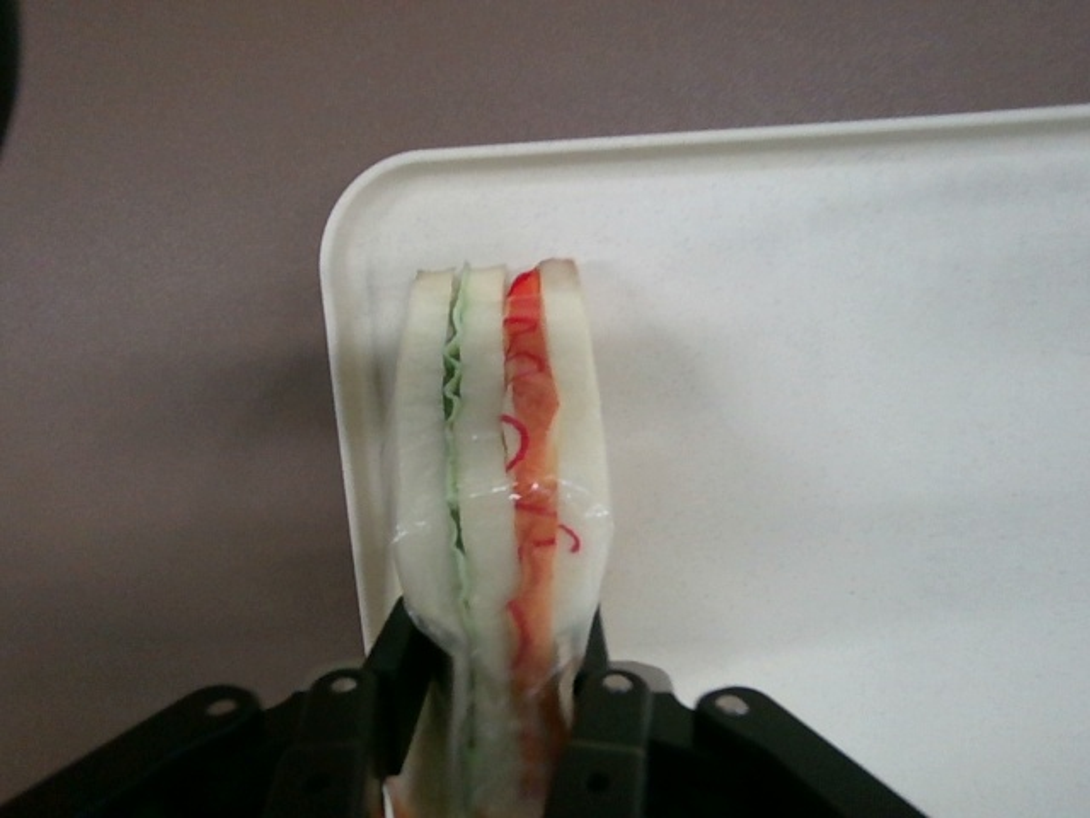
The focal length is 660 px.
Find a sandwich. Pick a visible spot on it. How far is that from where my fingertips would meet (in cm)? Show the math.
Where the fingertips would meet: at (500, 629), depth ≈ 16.3 cm
Sandwich: at (499, 495), depth ≈ 13.6 cm
Forward = object depth - fingertip depth = 13.6 - 16.3 = -2.7 cm
Right of the fingertips ≈ 0.2 cm
Down from the fingertips ≈ -3.6 cm
Straight-line distance = sqrt(forward^2 + right^2 + down^2) = sqrt((-2.7)^2 + 0.2^2 + (-3.6)^2) = 4.5 cm
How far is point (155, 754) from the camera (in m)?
0.096
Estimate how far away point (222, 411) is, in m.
0.224
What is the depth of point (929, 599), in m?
0.216
